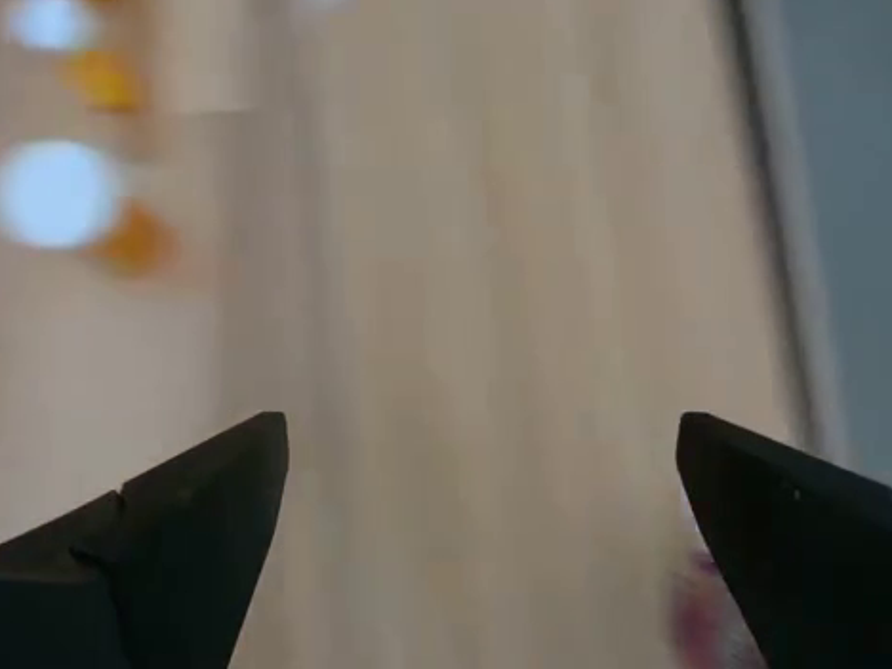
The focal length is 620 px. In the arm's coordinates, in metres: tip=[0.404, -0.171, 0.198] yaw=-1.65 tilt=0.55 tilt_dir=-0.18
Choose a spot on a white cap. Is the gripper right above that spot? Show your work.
White cap: pixel (52, 20)
Going straight down, the gripper lands at: (431, 443)
Error right in the picture ≈ -0.202 m
Error up in the picture ≈ 0.219 m
Picture right, in the arm's axes = (cos(yaw), sin(yaw)) = (cos(-1.65), sin(-1.65)) = (-0.079, -0.997)
Picture up, in the arm's axes = (-sin(yaw), cos(yaw)) = (0.997, -0.079)
Move = error right * picture right + error up * picture up = -0.202 * (-0.079, -0.997) + 0.219 * (0.997, -0.079) = (0.234, 0.184) m
Target = tip + move = (0.404, -0.171) + (0.234, 0.184) = (0.638, 0.013) m
Length of the move = sqrt(0.234^2 + 0.184^2) = 0.298 m
Lined up (within 0.02 m)? 0.298 >= 0.02, so no
